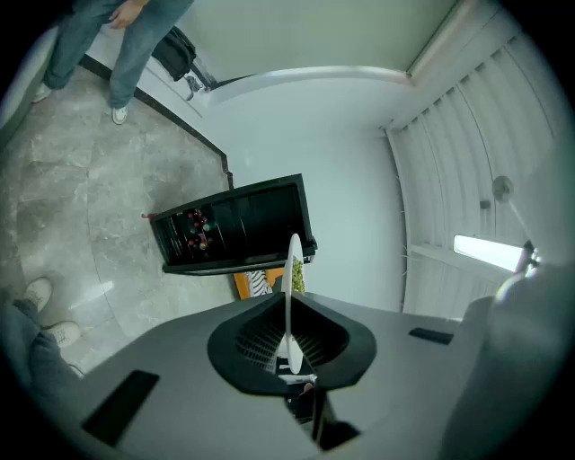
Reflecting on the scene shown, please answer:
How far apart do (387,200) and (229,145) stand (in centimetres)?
246.9

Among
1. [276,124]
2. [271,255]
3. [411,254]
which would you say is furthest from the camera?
[411,254]

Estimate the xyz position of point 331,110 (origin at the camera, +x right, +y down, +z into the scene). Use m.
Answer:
(0.519, -1.364, 1.231)

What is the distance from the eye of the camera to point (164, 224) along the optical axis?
735 mm

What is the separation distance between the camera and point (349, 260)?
189.2cm

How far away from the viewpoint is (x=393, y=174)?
1.726 meters

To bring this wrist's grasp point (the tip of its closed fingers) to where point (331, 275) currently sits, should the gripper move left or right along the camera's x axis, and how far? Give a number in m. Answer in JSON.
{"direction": "right", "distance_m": 0.671}

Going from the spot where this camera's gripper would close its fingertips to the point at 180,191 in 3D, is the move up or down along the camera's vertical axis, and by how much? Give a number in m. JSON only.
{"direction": "up", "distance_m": 0.379}

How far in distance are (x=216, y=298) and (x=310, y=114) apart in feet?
7.549

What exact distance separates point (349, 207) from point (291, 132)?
1324 millimetres

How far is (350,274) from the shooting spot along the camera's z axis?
190.9 cm

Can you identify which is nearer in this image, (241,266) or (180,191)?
(241,266)

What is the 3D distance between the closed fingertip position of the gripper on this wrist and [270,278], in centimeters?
183.0

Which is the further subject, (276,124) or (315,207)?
(315,207)

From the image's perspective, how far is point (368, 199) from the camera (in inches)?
70.63

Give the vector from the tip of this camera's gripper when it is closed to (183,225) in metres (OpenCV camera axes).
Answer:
(-0.687, -0.073, 0.659)

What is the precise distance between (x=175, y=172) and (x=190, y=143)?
46.3 cm

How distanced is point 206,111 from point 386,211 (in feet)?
8.450

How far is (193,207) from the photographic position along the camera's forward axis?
653mm

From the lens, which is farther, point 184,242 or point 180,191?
point 180,191

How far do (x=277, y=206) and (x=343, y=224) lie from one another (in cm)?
128.8

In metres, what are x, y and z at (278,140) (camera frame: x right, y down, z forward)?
(-0.118, -1.293, 1.801)

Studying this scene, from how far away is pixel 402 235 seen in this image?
5.886 feet

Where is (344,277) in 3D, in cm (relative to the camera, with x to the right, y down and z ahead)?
(88.1, 75.4, 192.1)

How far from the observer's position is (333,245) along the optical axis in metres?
1.892

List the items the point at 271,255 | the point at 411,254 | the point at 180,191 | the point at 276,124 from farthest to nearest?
the point at 411,254
the point at 276,124
the point at 180,191
the point at 271,255

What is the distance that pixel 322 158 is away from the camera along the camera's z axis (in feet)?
5.885
